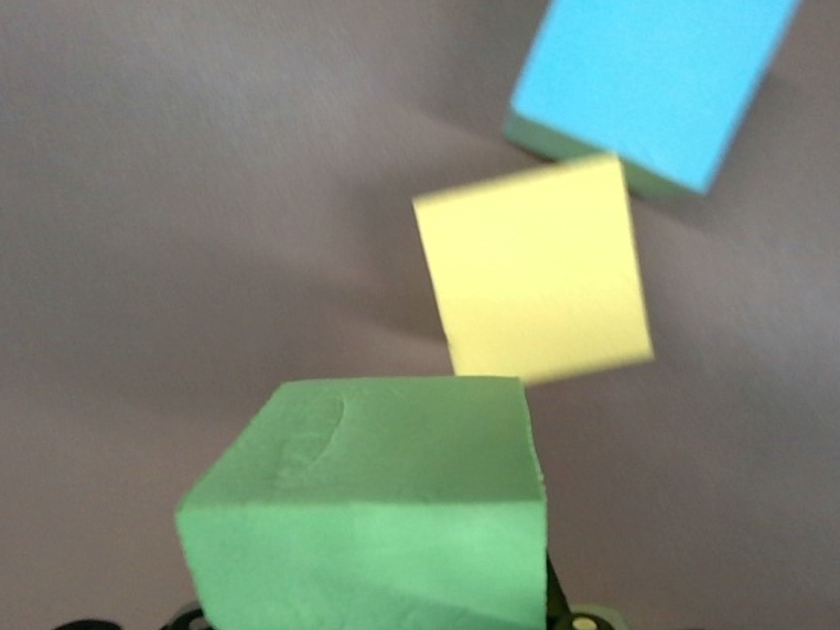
**check: width of the yellow block seen at (530, 251) < 40 mm? Reply YES or NO.**
NO

**How far back from the lens is the green block seen at (369, 524), in millimetres? Answer in a sentence.**
The image puts the green block seen at (369, 524) at a depth of 92 mm.

